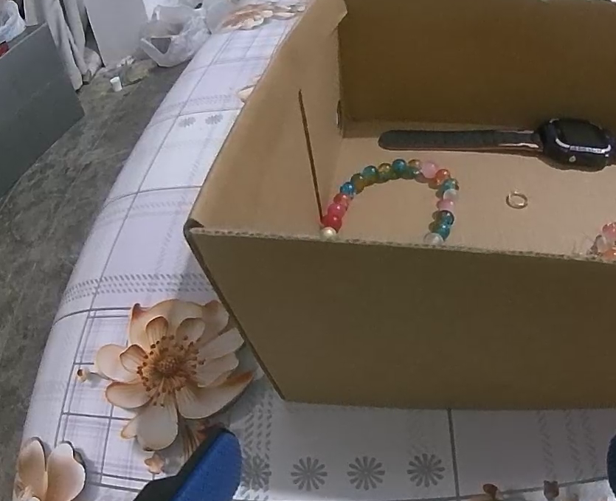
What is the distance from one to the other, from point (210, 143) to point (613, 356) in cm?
30.0

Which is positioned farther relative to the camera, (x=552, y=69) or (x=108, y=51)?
(x=108, y=51)

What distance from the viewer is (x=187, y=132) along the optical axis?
353 millimetres

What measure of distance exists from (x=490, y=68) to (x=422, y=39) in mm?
49

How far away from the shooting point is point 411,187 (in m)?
0.27

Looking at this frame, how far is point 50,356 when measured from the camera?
9.29 inches

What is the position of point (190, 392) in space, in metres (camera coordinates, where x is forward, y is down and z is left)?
(0.205, 0.065, 0.058)

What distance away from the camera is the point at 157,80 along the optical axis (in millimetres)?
1512

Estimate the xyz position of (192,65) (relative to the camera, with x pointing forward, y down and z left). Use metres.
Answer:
(0.445, -0.195, 0.130)

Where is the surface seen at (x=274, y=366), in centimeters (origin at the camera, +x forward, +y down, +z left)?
(16.5, 4.2, 1.3)

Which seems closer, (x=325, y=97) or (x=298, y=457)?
(x=298, y=457)

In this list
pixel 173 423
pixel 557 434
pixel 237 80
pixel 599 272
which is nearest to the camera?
pixel 599 272

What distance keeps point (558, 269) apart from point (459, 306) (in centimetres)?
2.9

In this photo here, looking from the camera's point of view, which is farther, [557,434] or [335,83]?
[335,83]

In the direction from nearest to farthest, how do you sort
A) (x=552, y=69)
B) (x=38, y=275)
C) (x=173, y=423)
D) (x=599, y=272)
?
1. (x=599, y=272)
2. (x=173, y=423)
3. (x=552, y=69)
4. (x=38, y=275)

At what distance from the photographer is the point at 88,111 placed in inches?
58.08

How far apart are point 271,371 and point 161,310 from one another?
3.83 inches

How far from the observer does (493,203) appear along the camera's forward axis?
0.812 ft

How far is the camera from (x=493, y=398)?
0.527 feet

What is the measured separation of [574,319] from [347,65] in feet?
0.76

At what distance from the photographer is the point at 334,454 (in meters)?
0.17

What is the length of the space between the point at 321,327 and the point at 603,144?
24.1cm

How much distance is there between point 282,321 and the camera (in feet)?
0.45
